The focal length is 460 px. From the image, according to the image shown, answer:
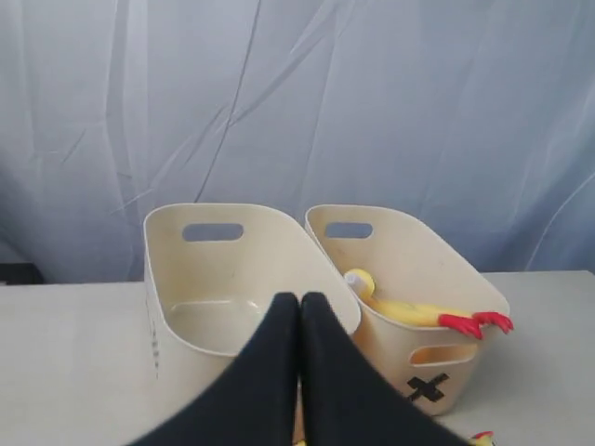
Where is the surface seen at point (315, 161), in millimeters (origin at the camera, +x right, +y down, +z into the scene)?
(33, -71, 789)

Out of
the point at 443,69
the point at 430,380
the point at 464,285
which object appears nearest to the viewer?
the point at 430,380

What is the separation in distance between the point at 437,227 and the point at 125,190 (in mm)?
590

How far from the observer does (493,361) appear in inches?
24.37

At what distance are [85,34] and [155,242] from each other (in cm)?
30.2

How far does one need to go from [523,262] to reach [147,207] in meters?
0.809

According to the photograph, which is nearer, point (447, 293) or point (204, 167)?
point (447, 293)

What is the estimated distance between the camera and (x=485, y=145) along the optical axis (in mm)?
865

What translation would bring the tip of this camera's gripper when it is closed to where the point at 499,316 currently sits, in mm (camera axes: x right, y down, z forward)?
(188, 75, 312)

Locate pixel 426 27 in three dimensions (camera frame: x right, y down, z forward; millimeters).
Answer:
(206, -277, 732)

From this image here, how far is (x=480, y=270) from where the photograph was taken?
1.016 metres

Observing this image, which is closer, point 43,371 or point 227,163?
point 43,371

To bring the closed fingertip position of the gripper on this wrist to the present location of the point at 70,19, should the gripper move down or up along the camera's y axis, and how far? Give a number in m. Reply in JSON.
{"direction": "up", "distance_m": 0.265}

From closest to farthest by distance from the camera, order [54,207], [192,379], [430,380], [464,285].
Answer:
1. [192,379]
2. [430,380]
3. [464,285]
4. [54,207]

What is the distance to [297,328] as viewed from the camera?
96 millimetres

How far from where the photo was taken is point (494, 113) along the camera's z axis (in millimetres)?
840

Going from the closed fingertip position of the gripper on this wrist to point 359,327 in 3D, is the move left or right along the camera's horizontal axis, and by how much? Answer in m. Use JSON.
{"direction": "right", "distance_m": 0.059}

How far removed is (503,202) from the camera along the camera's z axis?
0.937m

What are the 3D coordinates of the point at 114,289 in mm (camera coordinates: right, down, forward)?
(-236, 114, 599)

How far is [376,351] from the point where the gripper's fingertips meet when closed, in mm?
345

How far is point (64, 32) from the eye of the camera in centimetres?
59.6

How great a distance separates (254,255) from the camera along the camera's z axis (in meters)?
0.595

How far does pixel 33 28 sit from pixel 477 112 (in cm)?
70.4

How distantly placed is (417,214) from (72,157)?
611mm

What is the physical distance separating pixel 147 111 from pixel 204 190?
0.156m

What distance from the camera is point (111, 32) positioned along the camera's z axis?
0.614 m
